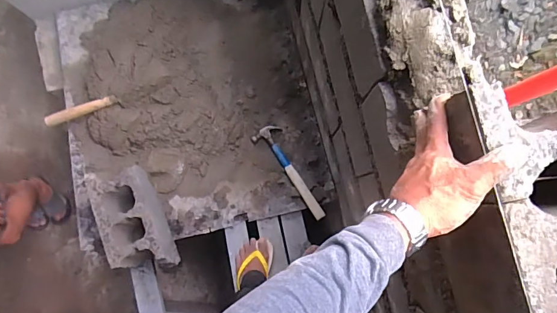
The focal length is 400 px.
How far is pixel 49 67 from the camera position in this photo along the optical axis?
169.8cm

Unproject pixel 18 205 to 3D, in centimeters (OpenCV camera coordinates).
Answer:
(-111.4, 21.2, 172.2)

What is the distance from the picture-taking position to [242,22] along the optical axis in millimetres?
1681

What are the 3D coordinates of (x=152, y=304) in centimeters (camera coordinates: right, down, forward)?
(-43.9, 51.8, 138.3)

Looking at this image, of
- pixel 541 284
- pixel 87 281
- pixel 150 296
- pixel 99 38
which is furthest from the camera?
pixel 87 281

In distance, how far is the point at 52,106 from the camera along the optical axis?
234.1 cm

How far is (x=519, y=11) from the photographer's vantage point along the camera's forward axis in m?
2.365

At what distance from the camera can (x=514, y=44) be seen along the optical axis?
92.50 inches

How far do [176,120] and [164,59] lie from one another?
262 mm

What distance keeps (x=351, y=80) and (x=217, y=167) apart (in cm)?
76.1

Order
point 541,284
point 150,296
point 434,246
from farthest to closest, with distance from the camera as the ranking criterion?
point 150,296, point 434,246, point 541,284

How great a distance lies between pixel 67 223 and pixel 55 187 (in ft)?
0.857

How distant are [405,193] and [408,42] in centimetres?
28.1

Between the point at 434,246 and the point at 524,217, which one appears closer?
the point at 524,217

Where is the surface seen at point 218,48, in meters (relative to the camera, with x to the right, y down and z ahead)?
(-0.241, -0.439, 1.626)

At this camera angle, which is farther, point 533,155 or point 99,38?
point 99,38

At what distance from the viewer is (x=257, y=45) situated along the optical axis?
163.4cm

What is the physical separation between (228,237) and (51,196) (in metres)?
1.372

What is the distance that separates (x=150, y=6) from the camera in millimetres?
1717

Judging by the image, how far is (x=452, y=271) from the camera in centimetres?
52.9

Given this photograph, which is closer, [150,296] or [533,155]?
[533,155]

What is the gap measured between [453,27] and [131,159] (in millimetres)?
1263

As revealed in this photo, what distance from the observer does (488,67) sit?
2.385 meters
